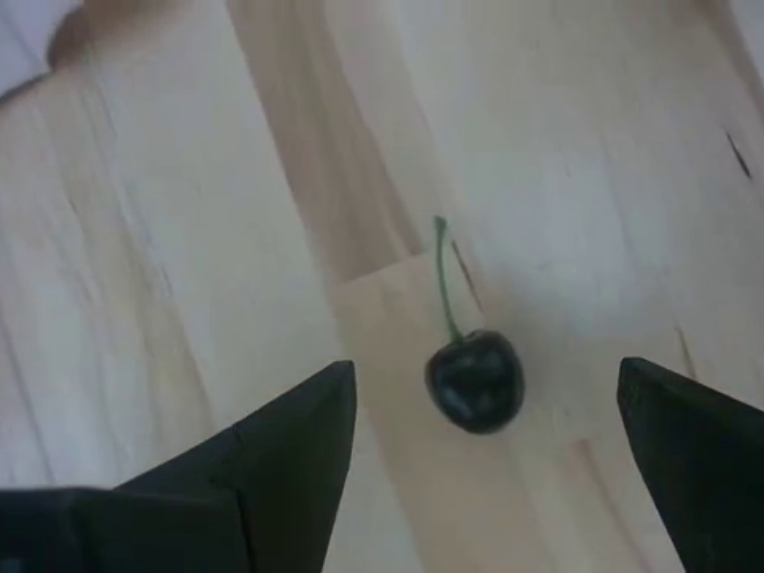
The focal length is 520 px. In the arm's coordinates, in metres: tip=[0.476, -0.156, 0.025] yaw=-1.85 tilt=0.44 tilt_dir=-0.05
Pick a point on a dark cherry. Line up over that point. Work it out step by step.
Dark cherry: at (473, 379)
Where the gripper would land: (489, 371)
Error right in the picture ≈ -0.005 m
Error up in the picture ≈ -0.002 m
Picture right, in the arm's axes = (cos(yaw), sin(yaw)) = (cos(-1.85), sin(-1.85)) = (-0.276, -0.961)
Picture up, in the arm's axes = (-sin(yaw), cos(yaw)) = (0.961, -0.276)
Move = error right × picture right + error up × picture up = -0.005 × (-0.276, -0.961) + (-0.002) × (0.961, -0.276) = (-0.001, 0.005) m
Target = tip + move = (0.476, -0.156) + (-0.001, 0.005) = (0.475, -0.151) m
Distance to move = √((-0.001)² + 0.005²) = 0.005 m
Lined up to begin with (within 0.02 m)? 0.005 < 0.02, so yes
